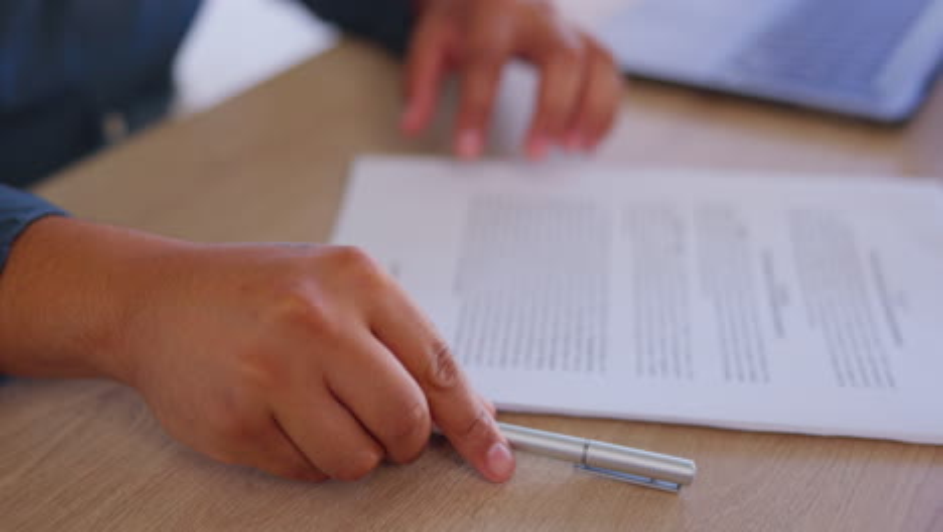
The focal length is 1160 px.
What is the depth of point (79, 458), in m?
0.466
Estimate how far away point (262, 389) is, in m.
0.431
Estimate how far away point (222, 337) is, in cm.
43.6
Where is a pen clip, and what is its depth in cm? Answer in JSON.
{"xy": [631, 478], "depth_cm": 45.3}
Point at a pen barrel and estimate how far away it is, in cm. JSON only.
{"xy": [601, 454], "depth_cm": 45.3}
